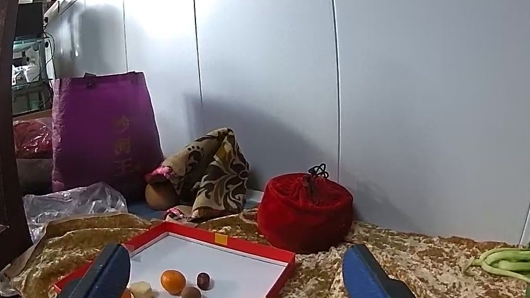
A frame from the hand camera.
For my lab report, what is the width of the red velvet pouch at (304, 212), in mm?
Approximately 167 millimeters.
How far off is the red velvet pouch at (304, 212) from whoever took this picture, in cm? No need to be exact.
About 49 centimeters from the camera.
